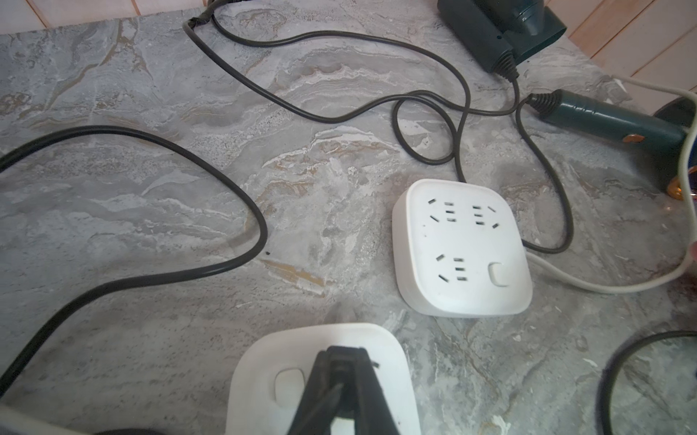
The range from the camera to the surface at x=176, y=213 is 17.1 cm.
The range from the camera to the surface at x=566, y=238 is 24.0 cm.
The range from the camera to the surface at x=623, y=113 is 28.5 cm.
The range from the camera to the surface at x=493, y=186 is 24.8 cm.
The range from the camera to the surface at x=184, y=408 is 13.4 cm.
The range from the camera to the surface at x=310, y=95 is 24.0 cm.
